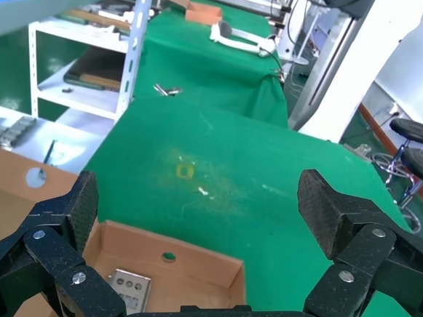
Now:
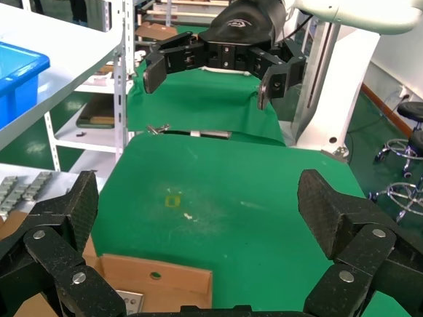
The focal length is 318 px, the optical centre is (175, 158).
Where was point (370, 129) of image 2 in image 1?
[356, 140]
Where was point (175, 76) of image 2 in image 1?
[187, 42]
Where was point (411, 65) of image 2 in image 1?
[407, 84]
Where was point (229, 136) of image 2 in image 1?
hidden
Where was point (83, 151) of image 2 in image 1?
[67, 109]
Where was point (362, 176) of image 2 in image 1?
hidden
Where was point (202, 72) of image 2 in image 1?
[214, 43]
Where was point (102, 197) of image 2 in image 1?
[101, 153]
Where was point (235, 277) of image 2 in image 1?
[260, 271]
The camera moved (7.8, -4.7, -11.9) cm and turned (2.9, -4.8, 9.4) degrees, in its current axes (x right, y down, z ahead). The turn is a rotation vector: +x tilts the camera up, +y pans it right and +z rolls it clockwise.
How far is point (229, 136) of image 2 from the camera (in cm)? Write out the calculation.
Match in image 1: hidden, so can't triangulate
Depth ≈ 148.6 cm
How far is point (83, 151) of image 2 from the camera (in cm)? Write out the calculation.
Match in image 1: (67, 109)
Lens distortion: small
With the camera's turn undone = (67, 109) rotated by (-2.9, 4.8, -9.4) degrees = (91, 142)
Disparity in y = 142 - 151 = -9 px, too small to triangulate
Depth ≈ 213.9 cm
